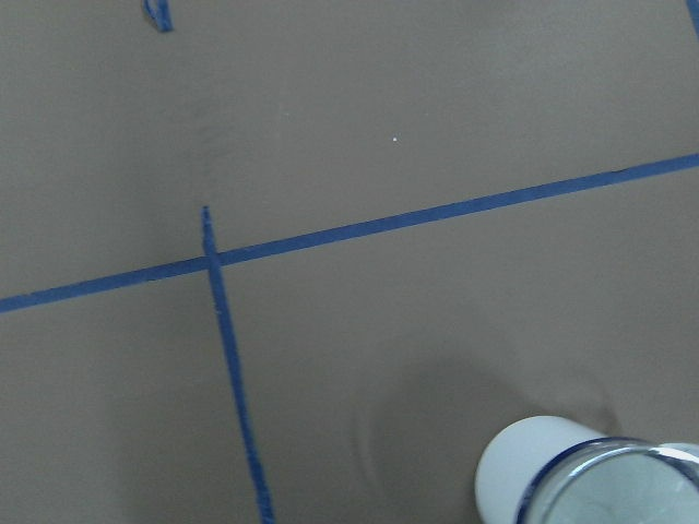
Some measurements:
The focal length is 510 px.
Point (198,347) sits thirty-six centimetres from the camera.
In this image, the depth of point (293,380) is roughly thirty-six centimetres.
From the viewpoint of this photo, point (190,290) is thirty-six centimetres away.
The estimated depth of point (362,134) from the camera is thirty-eight centimetres.
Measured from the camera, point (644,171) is thirty-seven centimetres away.
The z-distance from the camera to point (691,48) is thirty-eight centimetres.
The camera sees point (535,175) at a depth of thirty-seven centimetres.
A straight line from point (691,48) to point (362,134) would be twenty-six centimetres long.
